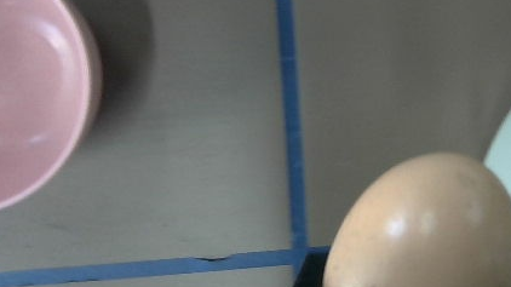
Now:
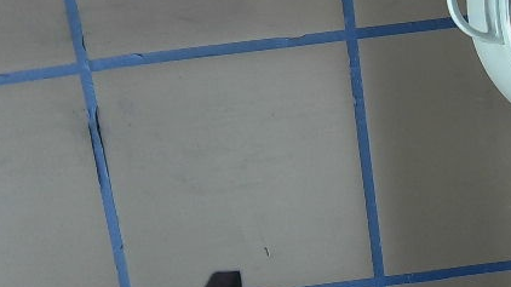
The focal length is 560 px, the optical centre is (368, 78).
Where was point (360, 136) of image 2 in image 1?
out of view
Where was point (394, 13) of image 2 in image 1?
hidden
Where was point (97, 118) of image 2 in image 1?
out of view
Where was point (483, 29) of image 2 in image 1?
out of view
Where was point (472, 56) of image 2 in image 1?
out of view
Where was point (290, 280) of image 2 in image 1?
out of view
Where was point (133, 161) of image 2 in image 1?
out of view
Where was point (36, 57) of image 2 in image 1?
out of view
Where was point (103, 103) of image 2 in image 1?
out of view
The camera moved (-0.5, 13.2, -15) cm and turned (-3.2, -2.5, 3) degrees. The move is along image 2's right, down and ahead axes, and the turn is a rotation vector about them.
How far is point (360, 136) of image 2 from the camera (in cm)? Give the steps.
Match in image 1: out of view, so can't triangulate
Estimated depth ≈ 51.6 cm
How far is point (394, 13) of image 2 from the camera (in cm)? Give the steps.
Match in image 1: hidden, so can't triangulate
Estimated depth ≈ 50.1 cm
